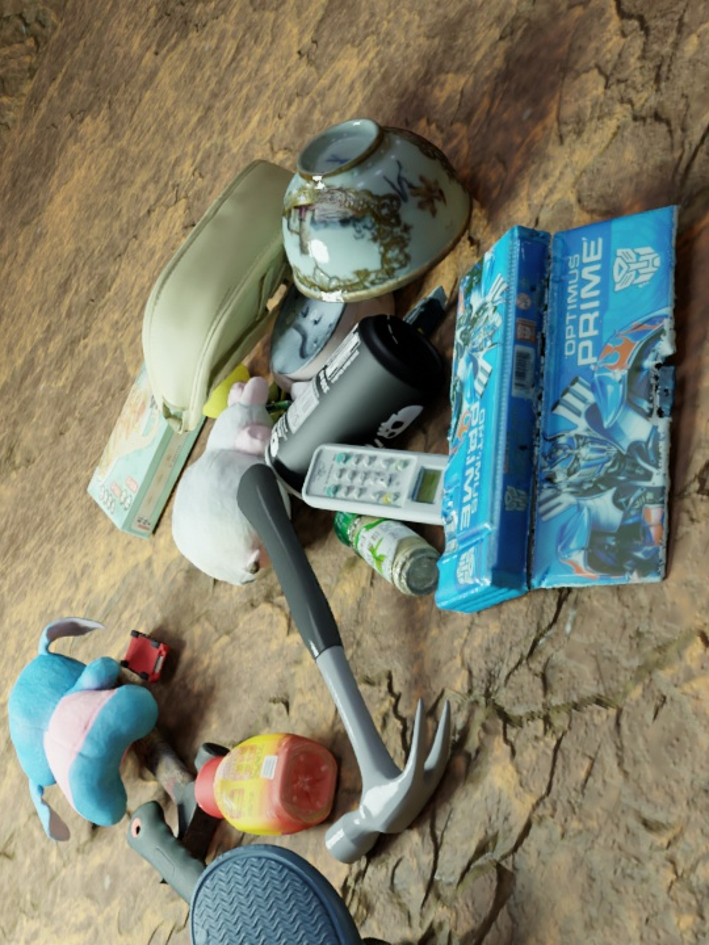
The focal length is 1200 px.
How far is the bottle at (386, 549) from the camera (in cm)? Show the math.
Endpoints: (338, 512), (436, 589)
Real size ~ 8.9 cm
Size in pixels = sqrt((436 - 338)**2 + (589 - 512)**2) = 125 px
Distance = focal length * real size / size in pixels = 1200 * 8.9 / 125 = 85.4 cm
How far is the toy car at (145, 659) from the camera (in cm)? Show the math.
Endpoints: (154, 639), (140, 679)
Real size ~ 4.2 cm
Size in pixels = sqrt((154 - 140)**2 + (679 - 639)**2) = 42 px
Distance = focal length * real size / size in pixels = 1200 * 4.2 / 42 = 120.0 cm
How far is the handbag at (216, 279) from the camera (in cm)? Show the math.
Endpoints: (292, 174), (148, 384)
Real size ~ 23.2 cm
Size in pixels = sqrt((292 - 148)**2 + (384 - 174)**2) = 255 px
Distance = focal length * real size / size in pixels = 1200 * 23.2 / 255 = 109.2 cm
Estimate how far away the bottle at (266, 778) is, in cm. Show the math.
Endpoints: (194, 784), (337, 784)
Real size ~ 10.7 cm
Size in pixels = 337 - 194 = 143 px
Distance = focal length * real size / size in pixels = 1200 * 10.7 / 143 = 89.8 cm
